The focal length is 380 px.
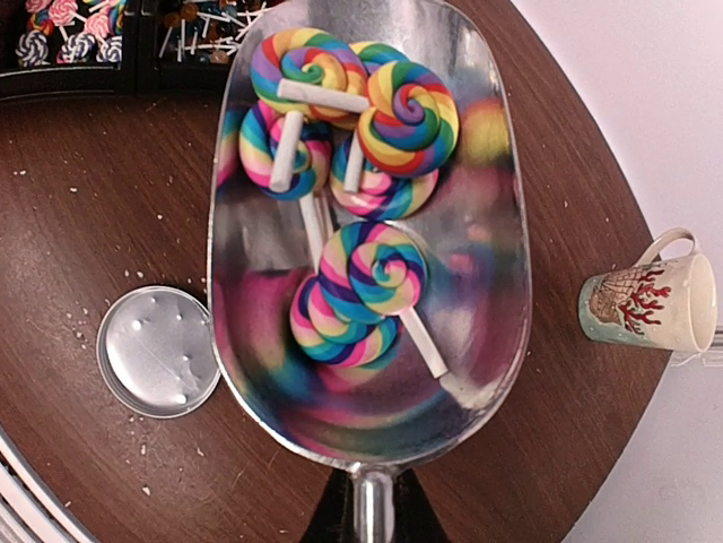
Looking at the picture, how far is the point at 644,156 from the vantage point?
1.384ft

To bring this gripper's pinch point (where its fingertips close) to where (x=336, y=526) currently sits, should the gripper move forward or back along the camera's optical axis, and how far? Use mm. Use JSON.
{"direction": "back", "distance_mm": 31}

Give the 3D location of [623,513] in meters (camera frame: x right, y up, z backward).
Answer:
(0.344, -0.328, -0.361)

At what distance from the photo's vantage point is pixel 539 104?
0.39 m

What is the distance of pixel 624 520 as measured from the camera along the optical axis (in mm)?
349

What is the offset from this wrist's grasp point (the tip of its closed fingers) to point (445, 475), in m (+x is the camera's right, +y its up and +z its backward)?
(0.066, -0.125, -0.203)

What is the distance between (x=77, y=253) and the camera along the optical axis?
0.21 m

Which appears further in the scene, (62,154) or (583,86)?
(583,86)

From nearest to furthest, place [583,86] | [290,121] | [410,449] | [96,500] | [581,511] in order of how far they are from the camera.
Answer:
[410,449] → [290,121] → [96,500] → [581,511] → [583,86]

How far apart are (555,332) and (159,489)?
38.0 centimetres

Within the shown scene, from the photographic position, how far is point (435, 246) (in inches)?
5.37

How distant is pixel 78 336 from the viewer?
20.6 cm

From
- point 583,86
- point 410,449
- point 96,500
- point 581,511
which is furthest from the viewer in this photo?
point 583,86

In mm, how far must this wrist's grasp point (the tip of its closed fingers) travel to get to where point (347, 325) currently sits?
49

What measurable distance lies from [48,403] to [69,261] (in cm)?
10.1

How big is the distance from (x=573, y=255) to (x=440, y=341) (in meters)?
0.33

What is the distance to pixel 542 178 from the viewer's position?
14.81 inches

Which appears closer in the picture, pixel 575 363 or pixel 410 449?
pixel 410 449

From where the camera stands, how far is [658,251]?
13.57 inches

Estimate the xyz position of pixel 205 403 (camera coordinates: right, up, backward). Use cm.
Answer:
(-11.1, -9.1, -23.5)

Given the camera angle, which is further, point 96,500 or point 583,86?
point 583,86

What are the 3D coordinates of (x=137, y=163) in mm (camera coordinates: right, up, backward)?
(-165, 75, -233)

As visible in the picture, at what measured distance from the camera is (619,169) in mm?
448

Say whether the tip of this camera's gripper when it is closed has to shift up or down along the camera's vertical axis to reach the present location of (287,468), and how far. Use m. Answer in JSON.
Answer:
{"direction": "down", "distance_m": 0.091}

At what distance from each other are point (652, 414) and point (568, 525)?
0.22 metres

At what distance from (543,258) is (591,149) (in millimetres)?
192

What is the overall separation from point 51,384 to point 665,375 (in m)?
0.75
